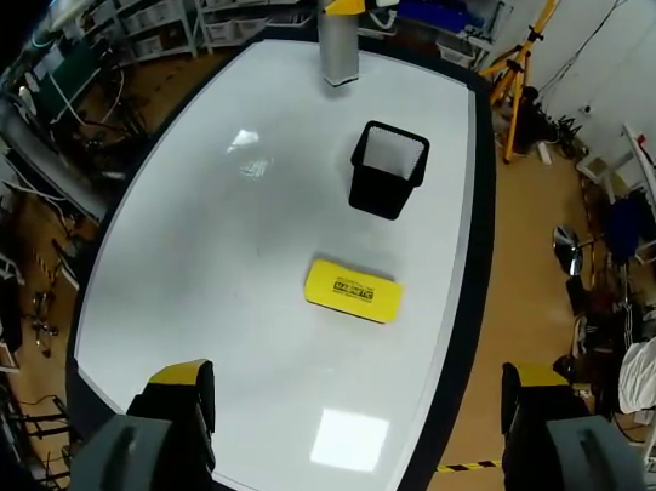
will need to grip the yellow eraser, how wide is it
0.047 metres.
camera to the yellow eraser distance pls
0.287 metres.
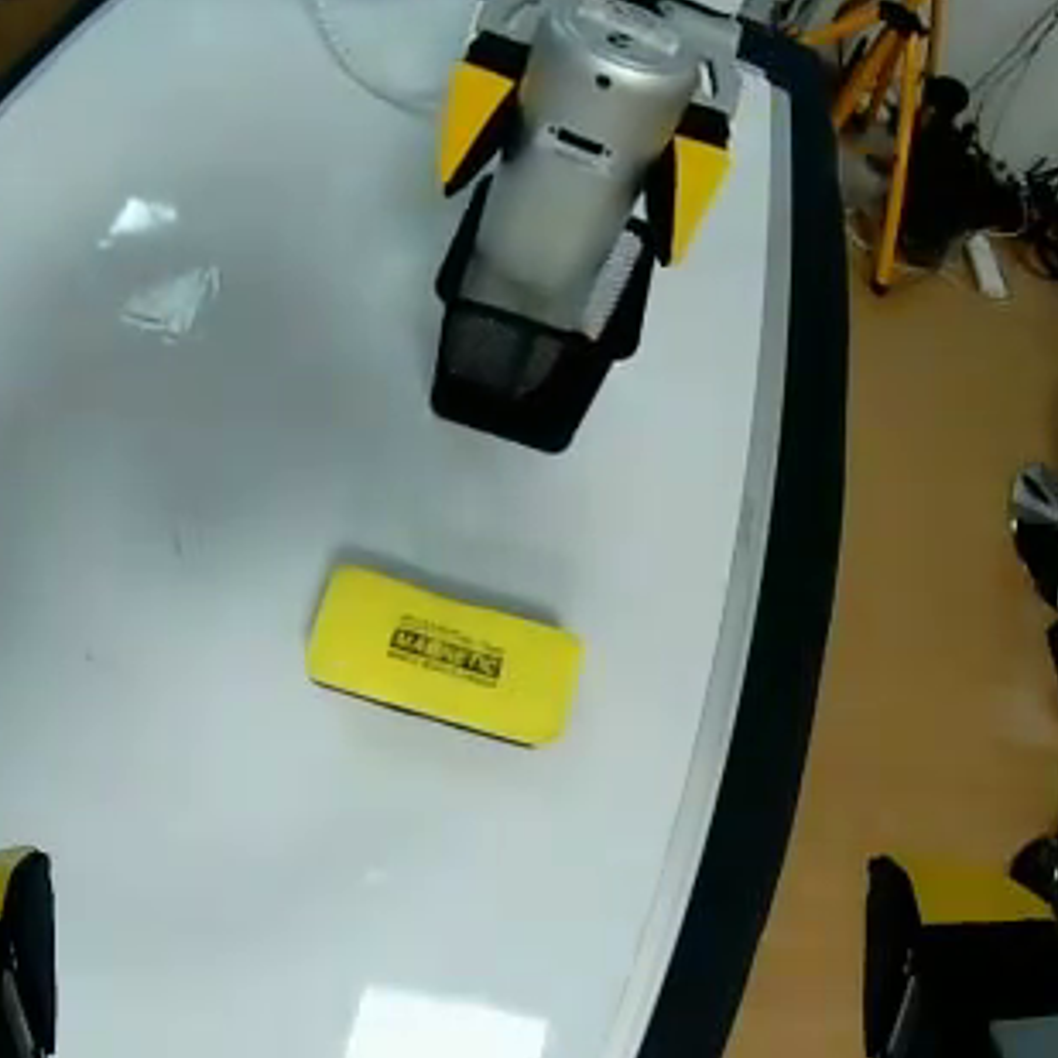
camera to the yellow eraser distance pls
0.287 metres.
